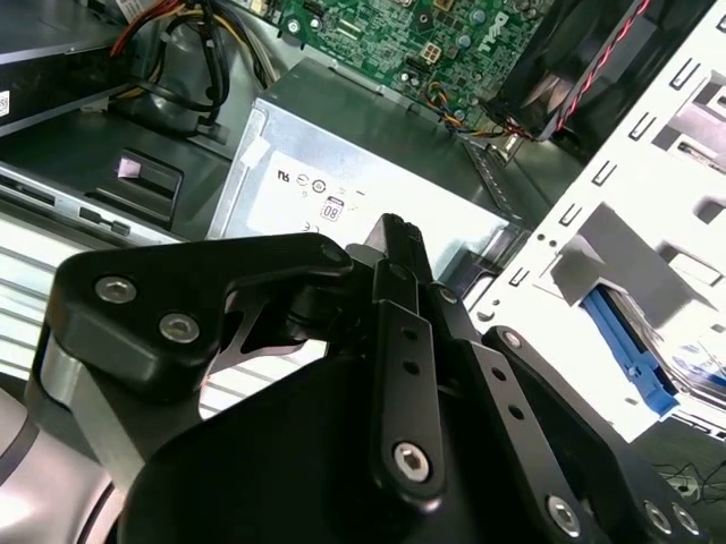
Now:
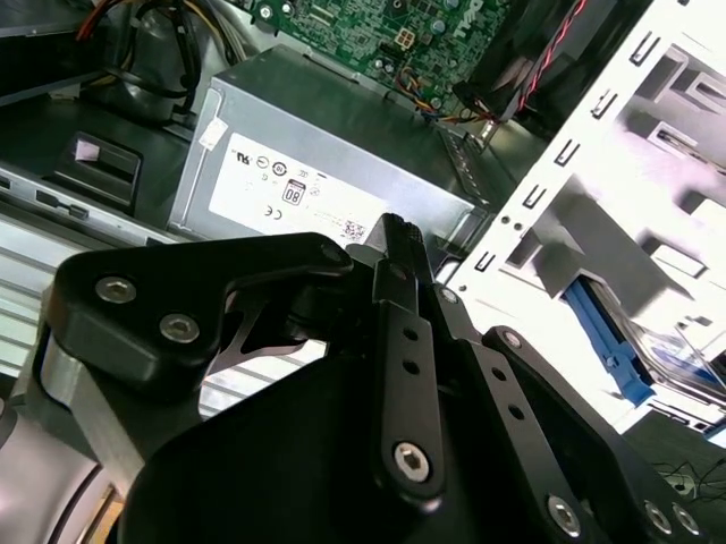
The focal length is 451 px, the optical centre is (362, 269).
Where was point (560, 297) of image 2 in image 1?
[579, 305]
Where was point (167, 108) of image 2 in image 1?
[192, 119]
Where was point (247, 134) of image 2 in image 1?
[289, 153]
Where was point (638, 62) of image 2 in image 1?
[677, 87]
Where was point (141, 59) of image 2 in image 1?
[168, 72]
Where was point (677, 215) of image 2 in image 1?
[696, 226]
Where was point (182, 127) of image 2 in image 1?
[207, 138]
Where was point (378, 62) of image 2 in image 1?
[403, 76]
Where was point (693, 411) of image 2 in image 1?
[715, 421]
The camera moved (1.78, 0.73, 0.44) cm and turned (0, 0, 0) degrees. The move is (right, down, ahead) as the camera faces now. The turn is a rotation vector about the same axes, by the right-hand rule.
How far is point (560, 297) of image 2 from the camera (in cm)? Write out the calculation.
In image 1: (579, 305)
Lens distortion: small
Corrected for the turn = (579, 305) rotated by (0, 0, 0) degrees = (579, 305)
Parallax in x = 579 − 560 = 19 px
Pixels from centre = 579 − 362 = 217 px
Depth = (focal length × move right − pixels from centre × move ahead) / parallax = (451 × 1.78 − 217 × 0.44) / 19 = (802.78 − 95.48) / 19 = 707.3 / 19 = 37.2 cm
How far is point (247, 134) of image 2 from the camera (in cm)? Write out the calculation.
In image 1: (289, 153)
Lens distortion: small
Corrected for the turn = (289, 153) rotated by (0, 0, 0) degrees = (289, 153)
Parallax in x = 289 − 247 = 42 px
Pixels from centre = 289 − 362 = -73 px
Depth = (focal length × move right − pixels from centre × move ahead) / parallax = (451 × 1.78 − (-73) × 0.44) / 42 = (802.78 − (-32.12)) / 42 = 834.9 / 42 = 19.9 cm
